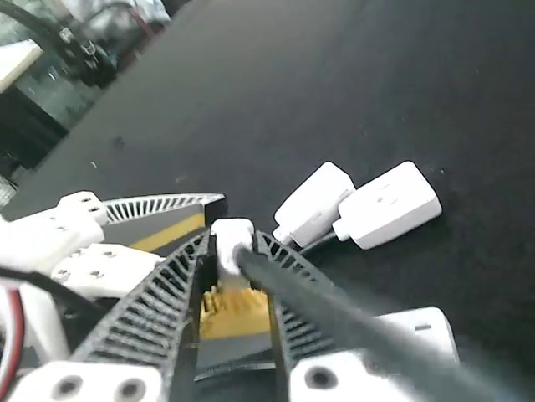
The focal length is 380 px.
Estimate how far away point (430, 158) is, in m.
0.233
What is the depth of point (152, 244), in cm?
18.6
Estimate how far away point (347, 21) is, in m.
0.374
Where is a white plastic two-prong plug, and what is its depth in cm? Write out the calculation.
Location: (231, 234)
Opposite edges: (232, 219), (232, 288)
Size in pixels = 288 - 219 = 69 px
Actual size ≈ 2.3 cm
Distance from the camera = focal length · actual size / size in pixels = 380 · 2.3 / 69 = 12.7 cm
